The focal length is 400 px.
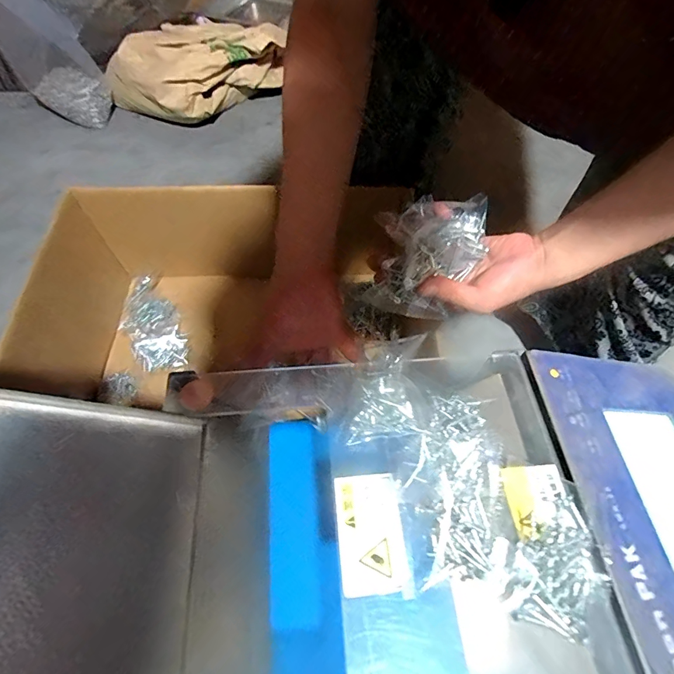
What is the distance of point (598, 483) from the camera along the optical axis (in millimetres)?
285

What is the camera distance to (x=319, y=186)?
1.286 feet

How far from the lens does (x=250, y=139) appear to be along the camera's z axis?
1.08 m

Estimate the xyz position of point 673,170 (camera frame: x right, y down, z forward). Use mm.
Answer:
(261, -129, 312)

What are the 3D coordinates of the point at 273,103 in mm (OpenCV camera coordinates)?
(-179, -651, 1126)

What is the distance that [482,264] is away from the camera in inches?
15.88

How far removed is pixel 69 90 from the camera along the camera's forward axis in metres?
1.00

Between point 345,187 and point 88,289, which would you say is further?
point 88,289

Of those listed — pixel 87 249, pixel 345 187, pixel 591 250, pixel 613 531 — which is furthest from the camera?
pixel 87 249

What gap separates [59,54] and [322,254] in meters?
1.30

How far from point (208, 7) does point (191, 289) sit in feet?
3.36

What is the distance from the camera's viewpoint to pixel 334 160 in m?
0.39

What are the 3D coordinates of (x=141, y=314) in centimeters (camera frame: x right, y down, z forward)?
(-34.9, -4.0, 72.2)

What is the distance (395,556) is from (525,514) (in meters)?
0.09

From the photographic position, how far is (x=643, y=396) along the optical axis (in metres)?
0.36

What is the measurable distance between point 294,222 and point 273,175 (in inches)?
26.47

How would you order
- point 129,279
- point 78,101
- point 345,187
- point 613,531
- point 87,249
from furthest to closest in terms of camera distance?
1. point 78,101
2. point 129,279
3. point 87,249
4. point 345,187
5. point 613,531

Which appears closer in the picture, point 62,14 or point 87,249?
point 87,249

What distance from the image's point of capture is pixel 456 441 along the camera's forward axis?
0.28m

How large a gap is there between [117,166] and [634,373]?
116.5 centimetres

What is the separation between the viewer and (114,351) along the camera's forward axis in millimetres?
711

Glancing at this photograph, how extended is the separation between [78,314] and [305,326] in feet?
1.41
